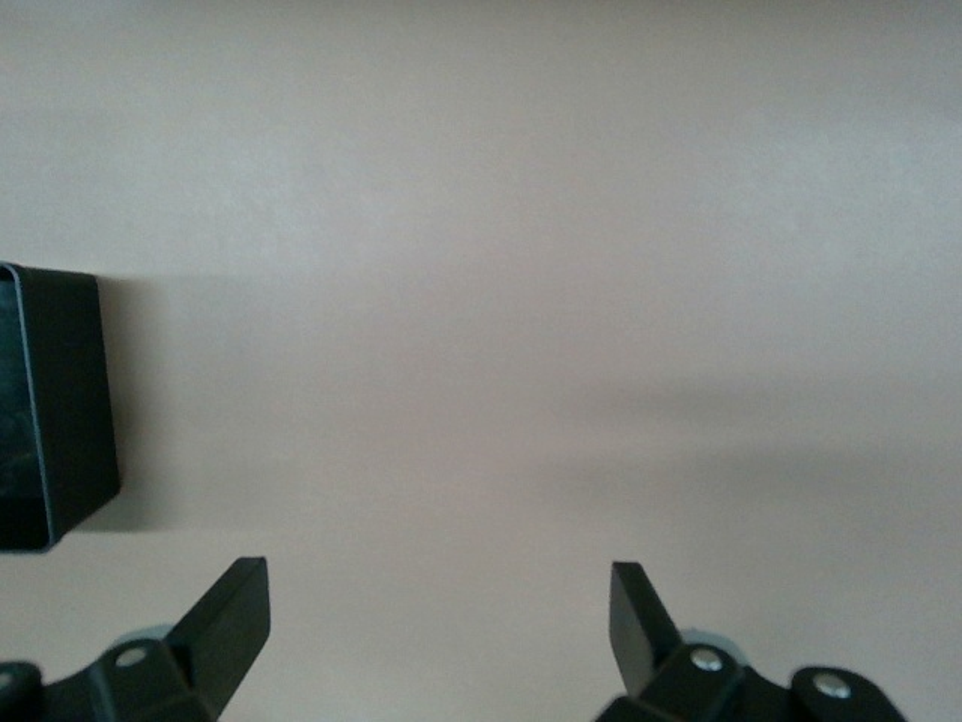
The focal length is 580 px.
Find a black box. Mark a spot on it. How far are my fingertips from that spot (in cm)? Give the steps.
Where the fingertips would meet: at (446, 575), depth: about 16.4 cm
Black box: at (57, 455), depth: about 48.4 cm
Ahead = object depth - fingertip depth = 48.4 - 16.4 = 32.0 cm
Right of the fingertips: about -34.8 cm
Down from the fingertips: about 1.7 cm
Total distance = sqrt(ahead^2 + right^2 + down^2) = sqrt(32.0^2 + (-34.8)^2 + 1.7^2) = 47.3 cm
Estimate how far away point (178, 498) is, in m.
0.578
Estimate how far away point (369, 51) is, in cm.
50.8
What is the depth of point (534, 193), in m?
0.521
